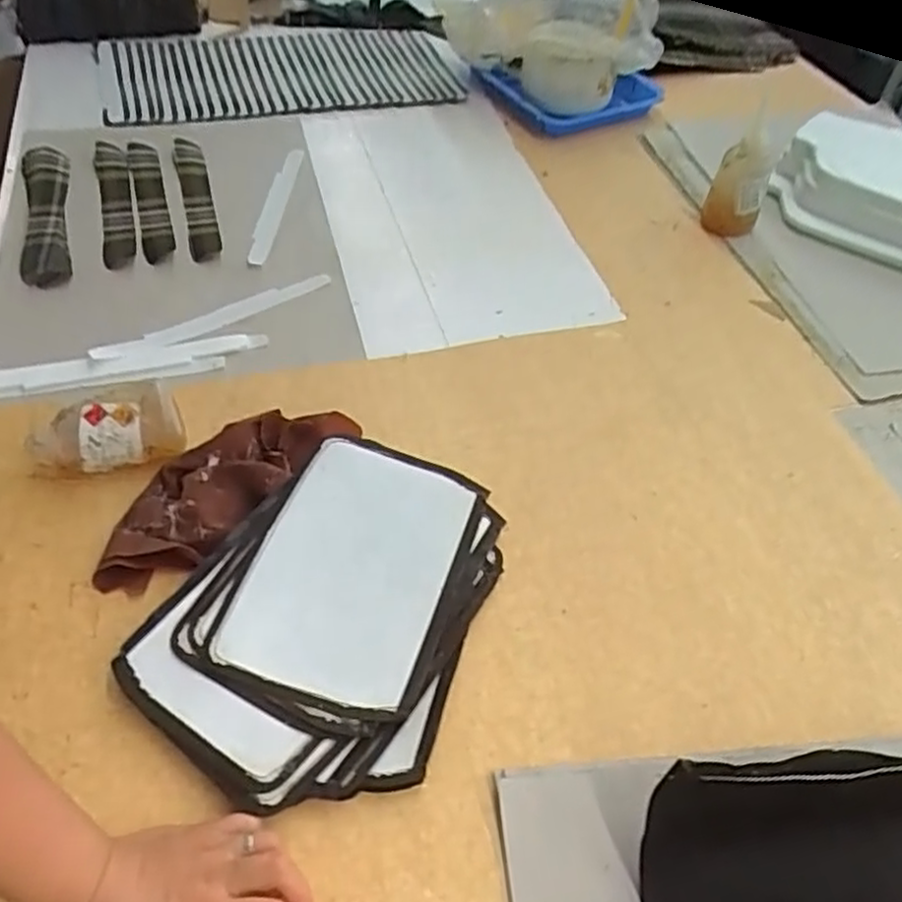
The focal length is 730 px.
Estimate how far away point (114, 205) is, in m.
0.868
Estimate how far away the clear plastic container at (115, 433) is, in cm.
61.4
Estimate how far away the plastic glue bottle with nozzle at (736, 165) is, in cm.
84.2
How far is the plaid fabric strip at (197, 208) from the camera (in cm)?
91.7
